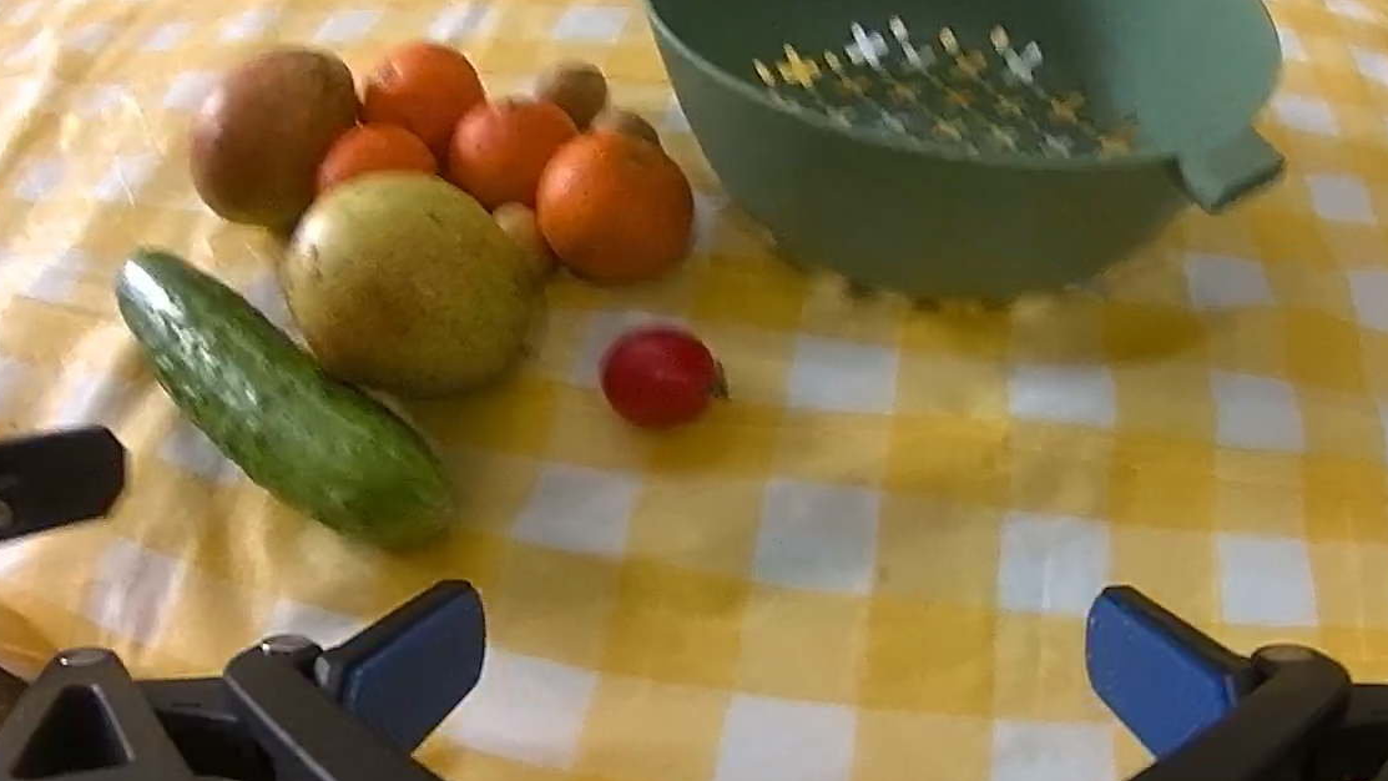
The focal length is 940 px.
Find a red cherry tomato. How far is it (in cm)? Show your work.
Location: (660, 377)
Endpoints: (624, 335), (694, 420)
Apparent span = √((694 − 624)² + (420 − 335)²) = 110 px
Physical span ≈ 3.0 cm
Distance = focal length × physical span / apparent span = 940 × 3.0 / 110 = 25.6 cm
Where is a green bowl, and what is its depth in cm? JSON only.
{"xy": [1075, 67], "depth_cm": 34.1}
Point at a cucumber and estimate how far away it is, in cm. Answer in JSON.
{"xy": [306, 433], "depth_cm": 21.4}
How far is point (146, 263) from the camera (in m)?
0.251
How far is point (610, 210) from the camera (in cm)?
26.1
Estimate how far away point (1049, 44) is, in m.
0.346
